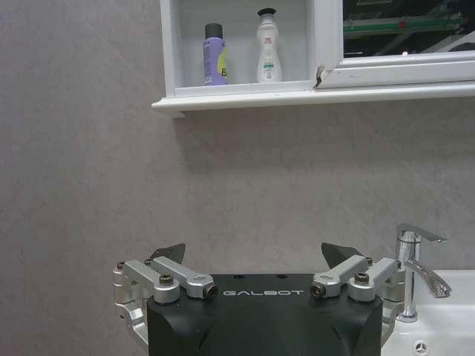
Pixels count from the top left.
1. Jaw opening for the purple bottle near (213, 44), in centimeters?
4.0 cm.
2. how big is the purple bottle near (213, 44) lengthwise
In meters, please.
0.117 m.
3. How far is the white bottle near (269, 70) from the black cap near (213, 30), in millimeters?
132 mm.
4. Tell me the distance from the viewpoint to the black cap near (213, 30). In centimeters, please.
55.4 cm.
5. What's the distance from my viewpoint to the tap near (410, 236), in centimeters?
54.3 cm.
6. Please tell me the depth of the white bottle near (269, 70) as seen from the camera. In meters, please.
0.563 m.
